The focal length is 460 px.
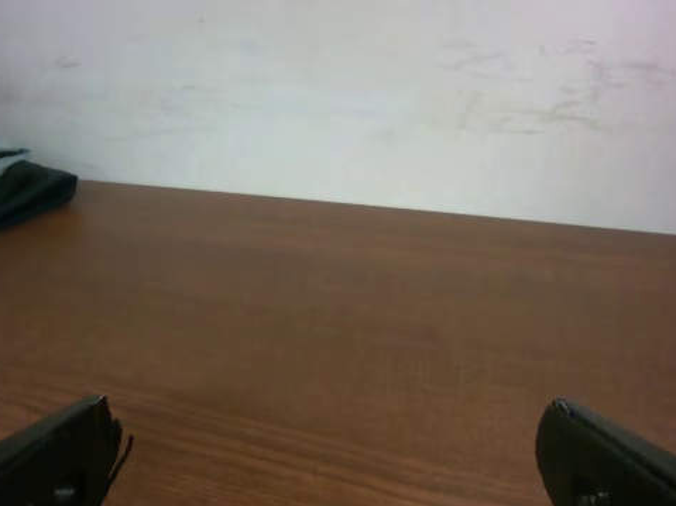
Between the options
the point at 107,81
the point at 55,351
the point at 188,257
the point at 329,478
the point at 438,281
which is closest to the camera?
the point at 329,478

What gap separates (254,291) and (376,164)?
262mm

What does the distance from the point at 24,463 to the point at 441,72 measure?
1.848ft

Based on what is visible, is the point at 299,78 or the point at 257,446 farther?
the point at 299,78

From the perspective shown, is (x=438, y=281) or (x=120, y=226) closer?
(x=438, y=281)

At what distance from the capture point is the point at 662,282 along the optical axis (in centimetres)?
46.9

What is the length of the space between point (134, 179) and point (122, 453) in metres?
0.503

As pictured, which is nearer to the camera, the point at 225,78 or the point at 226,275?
the point at 226,275

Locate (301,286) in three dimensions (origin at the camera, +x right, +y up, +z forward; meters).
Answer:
(-0.036, -0.033, 0.451)

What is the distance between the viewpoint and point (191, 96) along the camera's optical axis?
0.614 m

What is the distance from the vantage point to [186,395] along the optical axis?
32.7 cm

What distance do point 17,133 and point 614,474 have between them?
0.852 m

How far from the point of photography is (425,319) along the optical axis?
1.345ft

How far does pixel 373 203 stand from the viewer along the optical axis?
0.635 meters

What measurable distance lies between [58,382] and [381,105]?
0.454 m

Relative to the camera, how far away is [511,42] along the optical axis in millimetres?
516

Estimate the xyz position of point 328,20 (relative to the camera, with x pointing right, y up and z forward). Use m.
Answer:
(-0.012, 0.277, 0.541)

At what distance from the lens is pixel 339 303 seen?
0.428 metres

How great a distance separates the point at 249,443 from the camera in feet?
0.957

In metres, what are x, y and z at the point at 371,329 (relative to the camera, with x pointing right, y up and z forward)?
(0.029, -0.066, 0.397)

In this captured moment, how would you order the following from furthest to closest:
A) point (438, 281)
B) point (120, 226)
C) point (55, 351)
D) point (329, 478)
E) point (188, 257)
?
point (120, 226) > point (188, 257) > point (438, 281) > point (55, 351) > point (329, 478)

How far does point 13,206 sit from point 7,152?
0.258ft

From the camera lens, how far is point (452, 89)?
1.807 ft
